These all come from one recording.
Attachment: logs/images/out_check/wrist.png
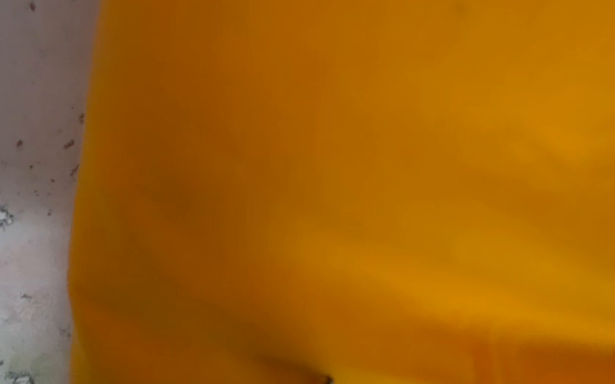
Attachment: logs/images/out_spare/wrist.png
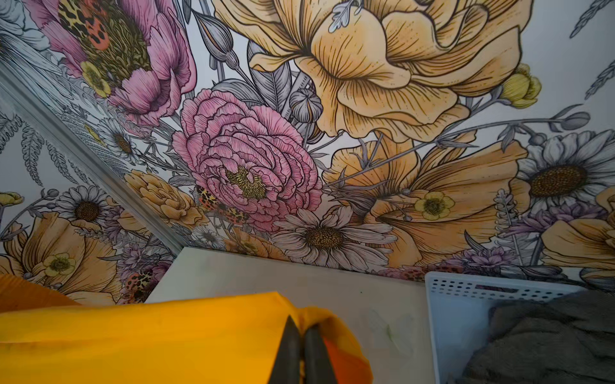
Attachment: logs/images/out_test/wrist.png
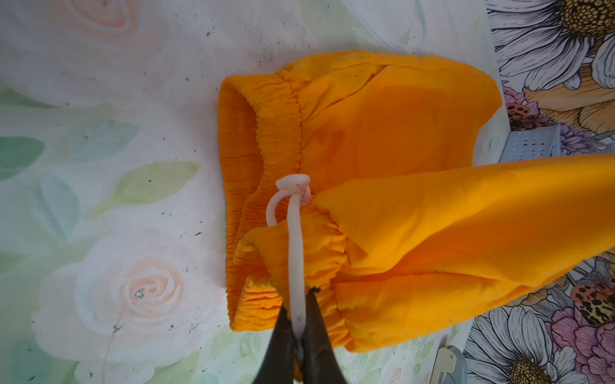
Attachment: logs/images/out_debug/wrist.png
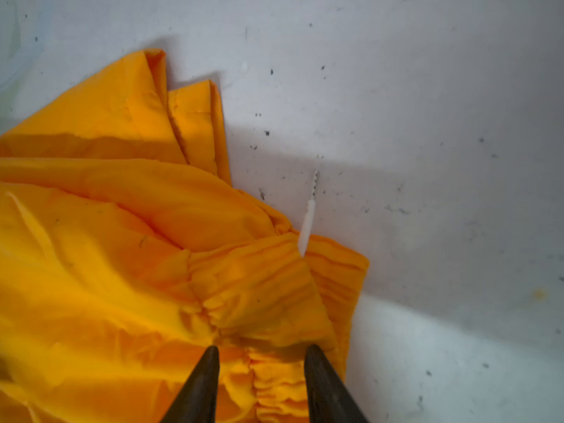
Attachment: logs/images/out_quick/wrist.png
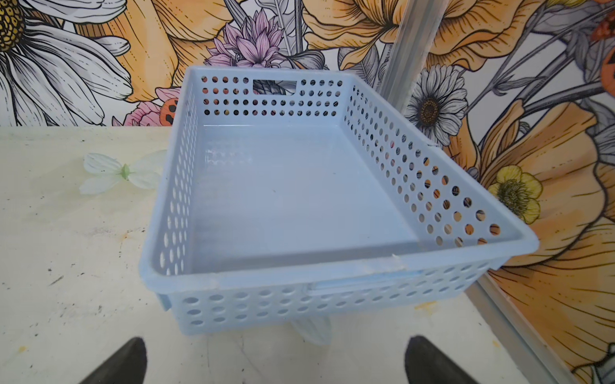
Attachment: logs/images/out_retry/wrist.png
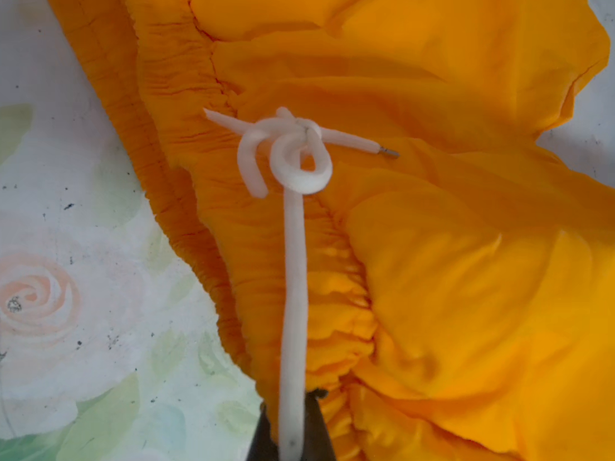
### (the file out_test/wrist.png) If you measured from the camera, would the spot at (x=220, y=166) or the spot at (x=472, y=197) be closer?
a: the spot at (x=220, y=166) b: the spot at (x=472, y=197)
b: the spot at (x=472, y=197)

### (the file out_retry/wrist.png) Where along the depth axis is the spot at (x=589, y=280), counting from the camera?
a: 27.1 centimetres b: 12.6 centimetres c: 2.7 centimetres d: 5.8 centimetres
b: 12.6 centimetres

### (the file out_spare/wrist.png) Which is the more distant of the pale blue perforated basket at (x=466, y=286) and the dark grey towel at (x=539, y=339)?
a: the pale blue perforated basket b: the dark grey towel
a: the pale blue perforated basket

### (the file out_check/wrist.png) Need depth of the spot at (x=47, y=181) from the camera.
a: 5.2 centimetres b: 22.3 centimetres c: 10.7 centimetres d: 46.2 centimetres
c: 10.7 centimetres

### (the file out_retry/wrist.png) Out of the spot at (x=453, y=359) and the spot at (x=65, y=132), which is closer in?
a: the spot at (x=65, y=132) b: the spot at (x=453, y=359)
b: the spot at (x=453, y=359)

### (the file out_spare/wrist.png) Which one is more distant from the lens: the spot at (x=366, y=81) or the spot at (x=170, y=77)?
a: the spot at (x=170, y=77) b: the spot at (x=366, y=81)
a: the spot at (x=170, y=77)

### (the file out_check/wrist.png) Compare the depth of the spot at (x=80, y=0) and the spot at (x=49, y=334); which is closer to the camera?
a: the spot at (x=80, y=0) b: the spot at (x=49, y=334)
a: the spot at (x=80, y=0)

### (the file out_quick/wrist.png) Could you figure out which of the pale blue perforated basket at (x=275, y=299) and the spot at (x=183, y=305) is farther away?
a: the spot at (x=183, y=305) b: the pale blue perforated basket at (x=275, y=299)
b: the pale blue perforated basket at (x=275, y=299)

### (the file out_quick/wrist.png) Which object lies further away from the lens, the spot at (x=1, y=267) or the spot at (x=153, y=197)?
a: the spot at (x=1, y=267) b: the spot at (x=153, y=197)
b: the spot at (x=153, y=197)

